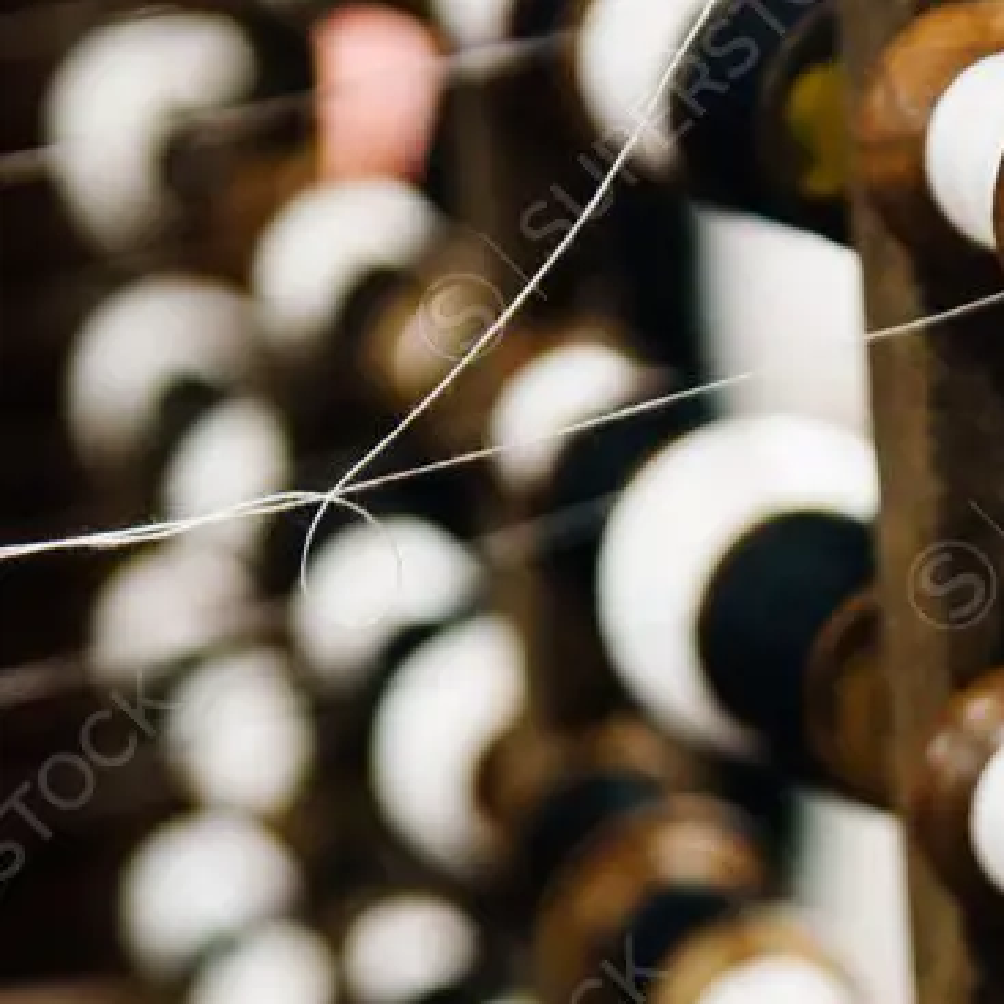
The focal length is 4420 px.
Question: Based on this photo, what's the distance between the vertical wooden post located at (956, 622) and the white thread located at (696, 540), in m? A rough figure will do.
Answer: 0.11 m.

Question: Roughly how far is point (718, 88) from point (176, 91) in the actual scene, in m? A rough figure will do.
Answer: 0.37 m.

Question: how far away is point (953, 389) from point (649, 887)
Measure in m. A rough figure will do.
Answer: 0.22 m.

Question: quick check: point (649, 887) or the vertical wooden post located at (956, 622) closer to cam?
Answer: The vertical wooden post located at (956, 622).

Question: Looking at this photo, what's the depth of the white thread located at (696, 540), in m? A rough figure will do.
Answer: 0.80 m.

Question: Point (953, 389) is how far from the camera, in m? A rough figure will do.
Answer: 0.70 m.

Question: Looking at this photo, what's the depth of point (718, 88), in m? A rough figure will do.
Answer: 0.76 m.

